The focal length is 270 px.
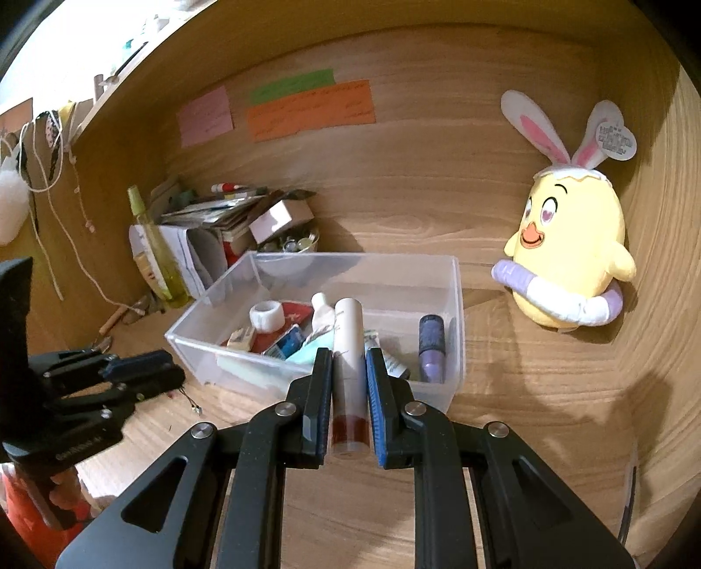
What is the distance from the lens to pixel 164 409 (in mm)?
234

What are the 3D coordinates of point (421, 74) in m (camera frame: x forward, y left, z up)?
(0.250, -0.095, 0.273)

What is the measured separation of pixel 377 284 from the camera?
30.9cm

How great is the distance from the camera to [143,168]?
0.413m

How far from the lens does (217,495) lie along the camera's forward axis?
5.3 cm

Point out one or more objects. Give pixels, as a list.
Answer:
- clear plastic bin (456,307)

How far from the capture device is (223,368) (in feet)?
0.729

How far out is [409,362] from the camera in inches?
10.08

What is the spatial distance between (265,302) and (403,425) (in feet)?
0.870

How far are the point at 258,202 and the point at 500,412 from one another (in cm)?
40.9

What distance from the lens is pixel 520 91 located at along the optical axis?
21.1 centimetres

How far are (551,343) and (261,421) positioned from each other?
300 mm

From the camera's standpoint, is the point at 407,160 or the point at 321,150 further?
the point at 321,150

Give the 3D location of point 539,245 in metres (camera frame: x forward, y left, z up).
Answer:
(0.211, -0.189, 0.044)

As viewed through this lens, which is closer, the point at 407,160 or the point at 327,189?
the point at 407,160

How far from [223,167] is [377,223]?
0.990ft

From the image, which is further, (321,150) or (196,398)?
(321,150)

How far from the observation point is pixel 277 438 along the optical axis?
0.219 feet
